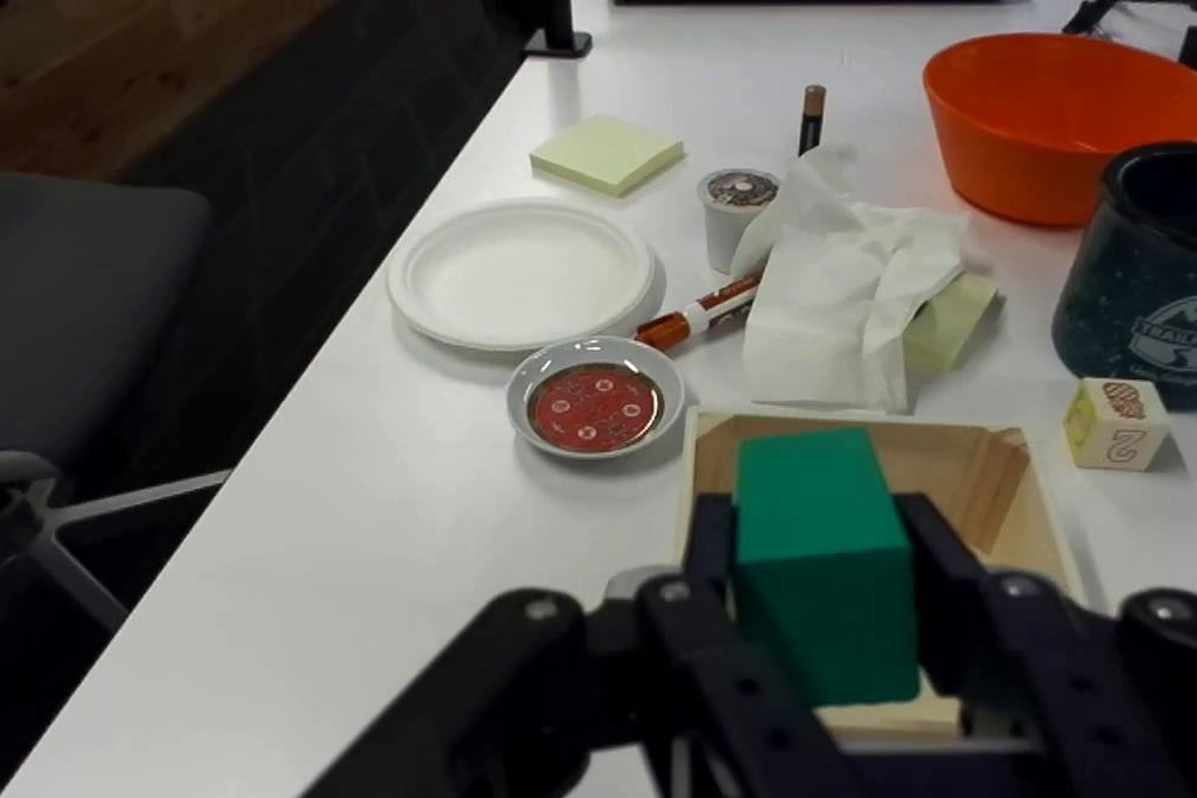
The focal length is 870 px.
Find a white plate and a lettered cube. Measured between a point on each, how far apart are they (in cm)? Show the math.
White plate: pixel (521, 272), depth ≈ 51.3 cm
Lettered cube: pixel (1116, 424), depth ≈ 37.8 cm
Offset in the image plane ≈ 29.2 cm
Depth offset = 51.3 − 37.8 = 13.5 cm
Total distance = √(offset in the image plane² + depth offset²) = √(29.2² + 13.5²) = 32.2 cm
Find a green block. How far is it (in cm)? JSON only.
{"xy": [825, 561], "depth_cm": 14.4}
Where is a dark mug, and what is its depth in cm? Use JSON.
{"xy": [1176, 274], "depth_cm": 37.8}
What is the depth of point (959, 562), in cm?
14.0
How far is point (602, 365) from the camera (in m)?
0.45
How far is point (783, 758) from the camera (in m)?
0.09
